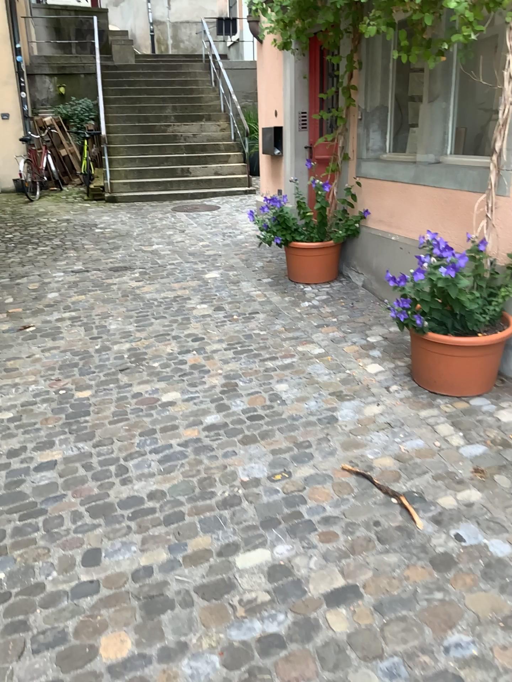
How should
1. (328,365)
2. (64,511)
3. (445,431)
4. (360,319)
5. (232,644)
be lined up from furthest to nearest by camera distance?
1. (360,319)
2. (328,365)
3. (445,431)
4. (64,511)
5. (232,644)

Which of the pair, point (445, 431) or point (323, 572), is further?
point (445, 431)

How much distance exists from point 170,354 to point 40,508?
142 centimetres

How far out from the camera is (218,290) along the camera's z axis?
181 inches

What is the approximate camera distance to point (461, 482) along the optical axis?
2352 millimetres

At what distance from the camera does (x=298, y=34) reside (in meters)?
4.20

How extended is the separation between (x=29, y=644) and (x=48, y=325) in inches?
104

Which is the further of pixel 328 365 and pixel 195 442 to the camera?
pixel 328 365

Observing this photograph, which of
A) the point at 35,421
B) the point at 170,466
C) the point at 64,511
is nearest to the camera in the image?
the point at 64,511

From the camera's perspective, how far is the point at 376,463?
8.15 ft

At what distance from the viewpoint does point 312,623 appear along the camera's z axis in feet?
5.78

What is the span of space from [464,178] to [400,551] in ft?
7.48

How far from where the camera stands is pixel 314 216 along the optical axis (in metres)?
4.55

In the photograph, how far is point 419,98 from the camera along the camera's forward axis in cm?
417

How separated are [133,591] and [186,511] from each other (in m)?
0.41

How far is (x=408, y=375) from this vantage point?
3.23 meters

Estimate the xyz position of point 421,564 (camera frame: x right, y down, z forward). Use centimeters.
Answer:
(57, 80, 195)

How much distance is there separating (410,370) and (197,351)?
130 centimetres

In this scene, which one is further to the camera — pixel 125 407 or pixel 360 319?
pixel 360 319

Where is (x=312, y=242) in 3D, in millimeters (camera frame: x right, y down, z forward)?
(450, -718, 4477)

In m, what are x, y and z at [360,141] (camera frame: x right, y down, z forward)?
(0.87, -1.59, 4.69)

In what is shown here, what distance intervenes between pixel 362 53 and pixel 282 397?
9.77ft

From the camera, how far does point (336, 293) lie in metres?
4.47
